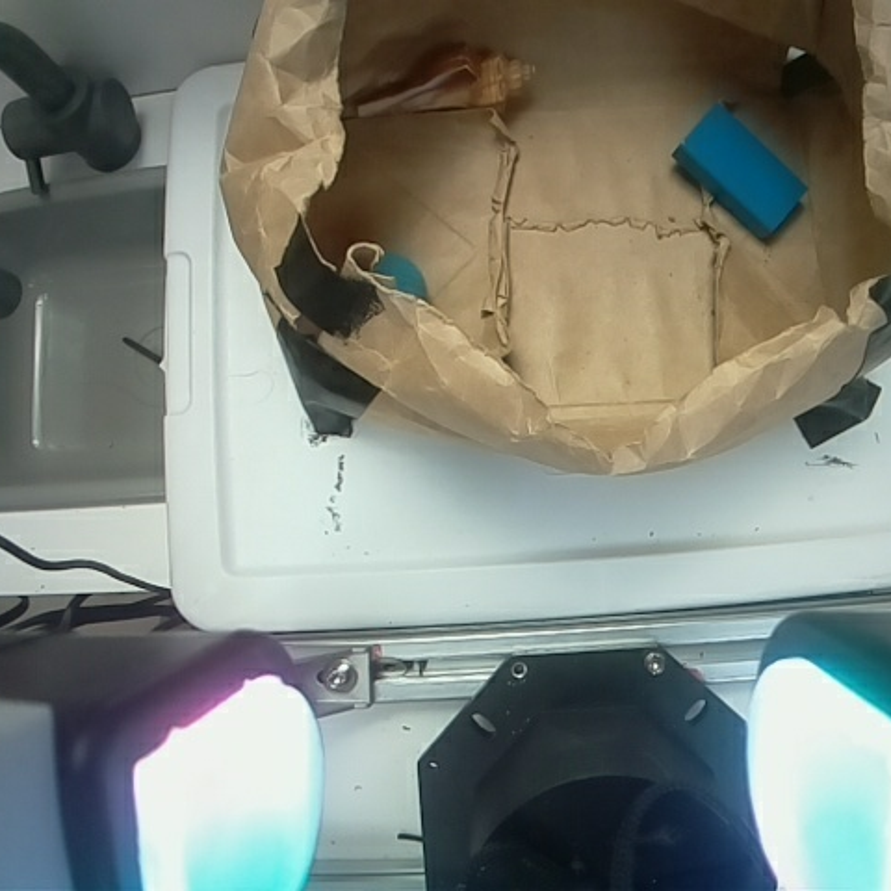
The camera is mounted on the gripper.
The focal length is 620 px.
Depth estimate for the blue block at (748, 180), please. about 28.9 cm
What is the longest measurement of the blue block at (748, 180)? about 6.2 cm
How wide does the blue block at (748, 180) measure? about 3.5 cm
